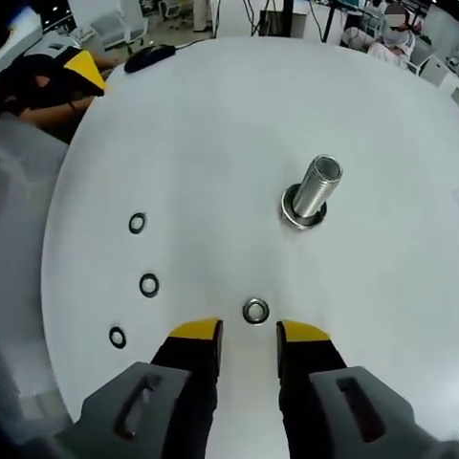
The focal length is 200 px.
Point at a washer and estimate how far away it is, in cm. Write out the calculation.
Location: (256, 311)
Edges: (246, 321), (264, 302)
Apparent size = √((264 - 246)² + (321 - 302)²) = 26 px
True size ≈ 1.9 cm
Depth = focal length · true size / apparent size = 200 · 1.9 / 26 = 14.6 cm
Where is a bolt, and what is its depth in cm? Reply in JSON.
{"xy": [314, 191], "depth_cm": 11.0}
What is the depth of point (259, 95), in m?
0.208
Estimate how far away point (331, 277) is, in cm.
14.2
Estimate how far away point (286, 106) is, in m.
0.200
